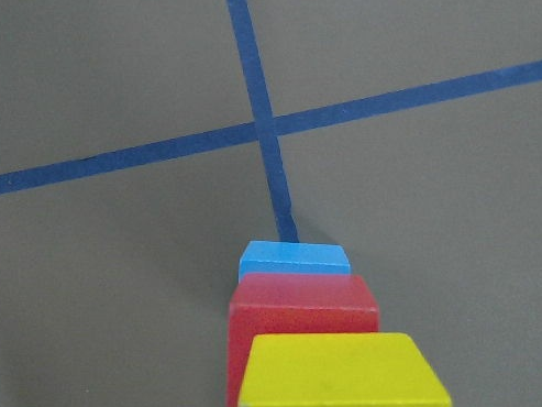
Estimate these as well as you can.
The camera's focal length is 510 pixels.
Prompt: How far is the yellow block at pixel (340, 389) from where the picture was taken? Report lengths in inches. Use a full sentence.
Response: Looking through the camera, the yellow block at pixel (340, 389) is about 5.2 inches away.

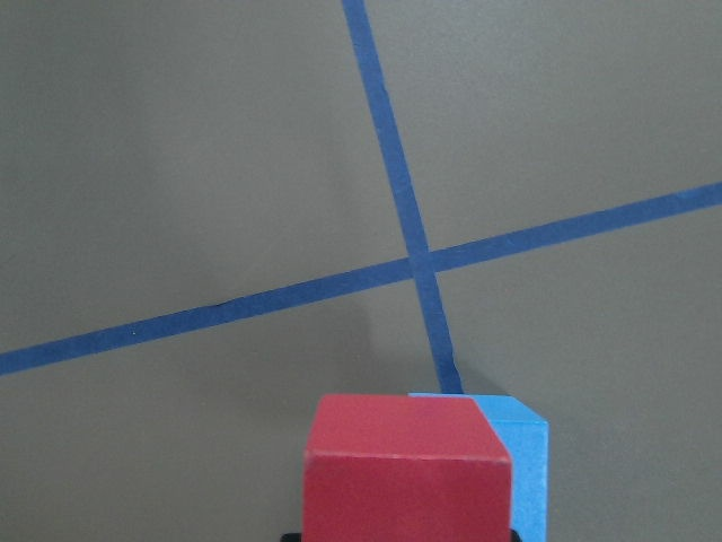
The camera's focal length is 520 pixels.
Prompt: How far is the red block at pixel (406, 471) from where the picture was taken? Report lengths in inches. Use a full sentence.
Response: Looking through the camera, the red block at pixel (406, 471) is about 5.0 inches away.

